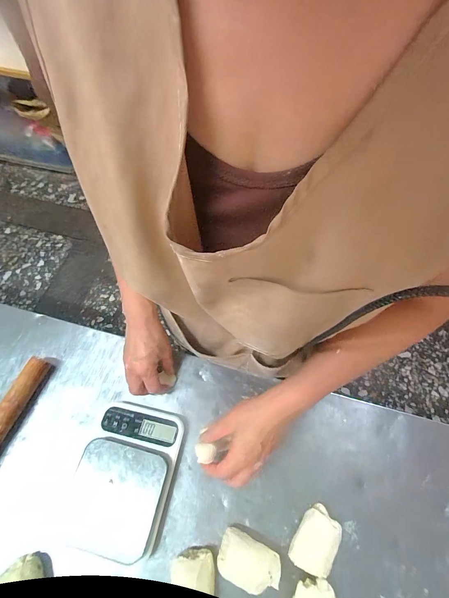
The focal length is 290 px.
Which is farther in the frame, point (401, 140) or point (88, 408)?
point (88, 408)

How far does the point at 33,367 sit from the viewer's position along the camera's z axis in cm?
47.1

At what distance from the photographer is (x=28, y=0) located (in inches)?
5.99

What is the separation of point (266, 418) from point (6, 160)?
2.482 metres

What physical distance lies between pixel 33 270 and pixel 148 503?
1573 millimetres

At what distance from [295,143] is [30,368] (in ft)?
1.676

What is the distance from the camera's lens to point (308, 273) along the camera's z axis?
0.195 meters

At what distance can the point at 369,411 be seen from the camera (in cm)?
47.7

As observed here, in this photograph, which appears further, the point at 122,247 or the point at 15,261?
the point at 15,261

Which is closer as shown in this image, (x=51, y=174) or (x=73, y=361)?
(x=73, y=361)

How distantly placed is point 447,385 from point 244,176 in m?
1.517

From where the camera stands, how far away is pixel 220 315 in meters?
0.251

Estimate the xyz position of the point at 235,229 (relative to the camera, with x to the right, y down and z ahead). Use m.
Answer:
(0.007, -0.045, 0.189)

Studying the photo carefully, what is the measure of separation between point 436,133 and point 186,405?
0.445 meters

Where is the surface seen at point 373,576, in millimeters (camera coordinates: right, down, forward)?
(194, 360, 377)

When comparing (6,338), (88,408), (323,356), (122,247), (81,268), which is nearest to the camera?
(122,247)

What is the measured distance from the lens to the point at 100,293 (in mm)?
1501

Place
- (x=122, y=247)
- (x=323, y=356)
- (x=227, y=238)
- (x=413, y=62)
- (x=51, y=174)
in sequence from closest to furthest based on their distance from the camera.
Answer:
(x=413, y=62) → (x=227, y=238) → (x=122, y=247) → (x=323, y=356) → (x=51, y=174)

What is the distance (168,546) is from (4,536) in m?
0.223

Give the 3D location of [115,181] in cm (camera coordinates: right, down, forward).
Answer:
(-7.2, -7.7, 19.0)

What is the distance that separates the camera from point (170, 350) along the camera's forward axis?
1.467ft

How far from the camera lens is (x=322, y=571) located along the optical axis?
1.174 feet

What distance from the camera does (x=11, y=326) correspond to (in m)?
0.537
